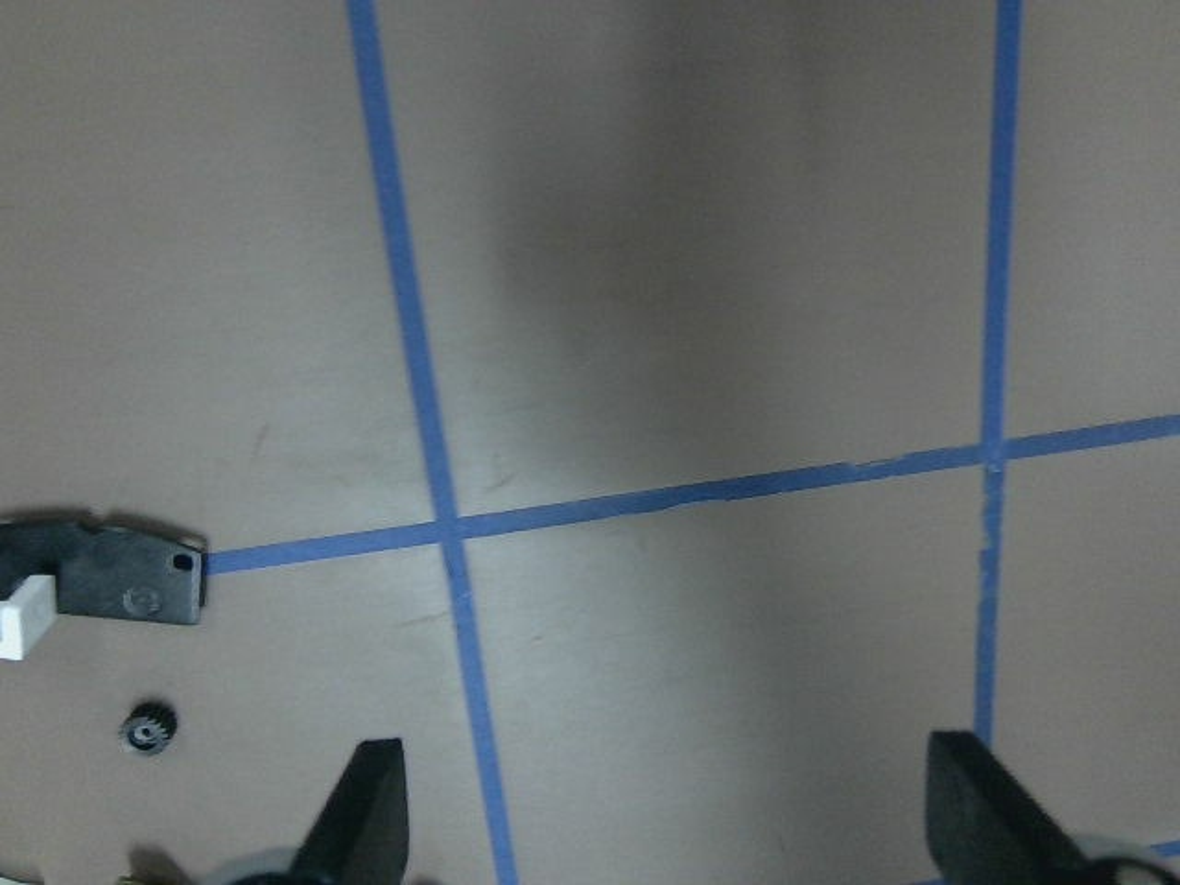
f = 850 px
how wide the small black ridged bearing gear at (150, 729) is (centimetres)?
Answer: About 2.7 centimetres.
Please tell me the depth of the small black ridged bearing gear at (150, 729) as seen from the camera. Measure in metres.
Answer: Maybe 0.379 metres.
